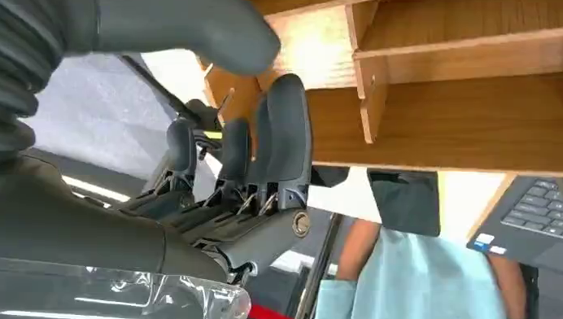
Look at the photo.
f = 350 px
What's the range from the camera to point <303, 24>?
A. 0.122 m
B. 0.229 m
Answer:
B. 0.229 m
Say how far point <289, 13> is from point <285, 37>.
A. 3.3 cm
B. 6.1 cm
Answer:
B. 6.1 cm
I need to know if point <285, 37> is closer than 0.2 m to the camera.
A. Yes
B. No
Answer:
B. No
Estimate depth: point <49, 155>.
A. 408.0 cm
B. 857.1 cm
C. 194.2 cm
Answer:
A. 408.0 cm
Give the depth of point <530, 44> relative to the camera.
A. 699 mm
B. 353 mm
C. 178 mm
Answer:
C. 178 mm
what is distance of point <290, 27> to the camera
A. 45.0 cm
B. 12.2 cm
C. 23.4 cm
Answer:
C. 23.4 cm
